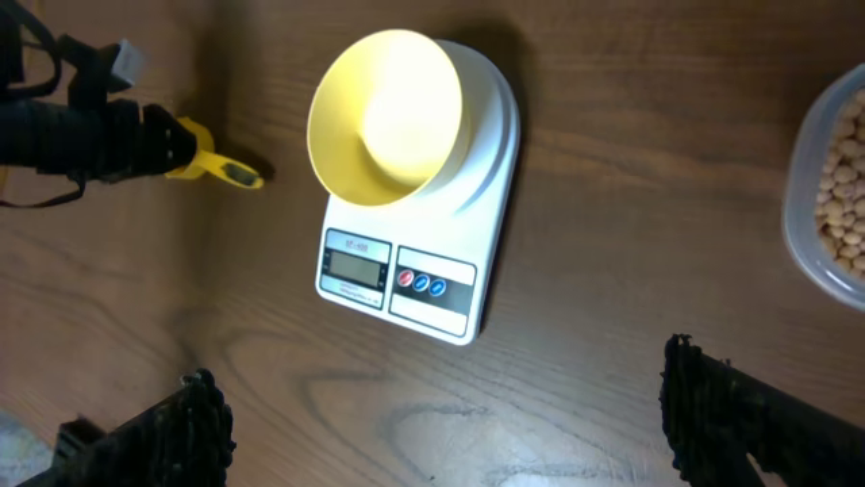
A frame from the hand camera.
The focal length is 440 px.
**Question:** If the gripper stays perfectly still, does the white scale at 407,254 have to move to the right to line up with it?
**Answer:** yes

**Question:** If the pale-yellow bowl at 385,127 moves to the left, does it get farther from the gripper?
**Answer:** yes

**Question:** Ignoring left and right, is the small display up or down from the pale-yellow bowl at 385,127 in the picture?
**Answer:** down

**Question:** In this photo, which way must the white scale at 407,254 travel vertically to reach the pale-yellow bowl at 385,127: up or down?
**Answer:** up

**Question:** State which side of the image the small display should be moved toward to align with the gripper.
**Answer:** right

